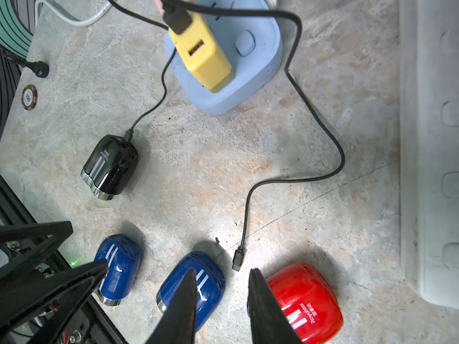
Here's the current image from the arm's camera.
Moving straight along its axis, the tool tip reaches the level of the yellow adapter after 0.093 meters.
Distance from the claw tips to the black shaver is estimated at 0.188 meters.
To center the yellow adapter on the tool axis, the gripper moves 0.010 meters left and 0.089 meters up.
